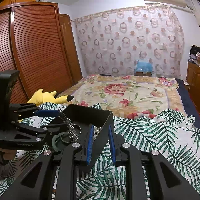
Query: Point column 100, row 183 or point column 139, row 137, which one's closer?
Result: Point column 100, row 183
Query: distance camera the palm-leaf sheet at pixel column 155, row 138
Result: 6.8 in
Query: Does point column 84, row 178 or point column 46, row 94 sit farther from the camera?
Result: Point column 46, row 94
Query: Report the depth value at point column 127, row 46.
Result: 63.6 in
